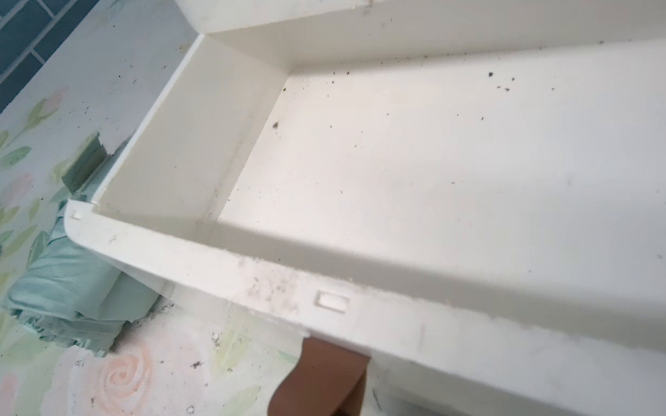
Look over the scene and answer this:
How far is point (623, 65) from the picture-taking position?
0.151m

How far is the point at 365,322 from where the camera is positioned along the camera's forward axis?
0.278 ft

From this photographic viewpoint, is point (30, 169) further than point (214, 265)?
Yes

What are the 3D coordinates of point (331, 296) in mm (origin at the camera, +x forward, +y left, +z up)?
(90, 1, -21)

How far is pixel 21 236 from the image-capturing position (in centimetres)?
28.4

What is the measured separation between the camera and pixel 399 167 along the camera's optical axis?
6.58 inches

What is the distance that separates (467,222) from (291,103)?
0.120 meters

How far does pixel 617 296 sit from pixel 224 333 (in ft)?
0.520

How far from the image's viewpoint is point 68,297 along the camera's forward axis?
0.154 metres

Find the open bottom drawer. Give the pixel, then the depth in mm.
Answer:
(328,293), 91 mm

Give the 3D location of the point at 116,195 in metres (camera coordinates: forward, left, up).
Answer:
(0.161, 0.103, 0.005)

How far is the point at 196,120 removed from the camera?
0.183 metres

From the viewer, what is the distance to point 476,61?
0.177 meters

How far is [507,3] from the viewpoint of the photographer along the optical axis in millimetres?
142

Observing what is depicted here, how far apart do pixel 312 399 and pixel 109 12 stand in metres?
0.602

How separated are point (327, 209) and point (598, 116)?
107mm

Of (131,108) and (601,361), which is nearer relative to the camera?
(601,361)
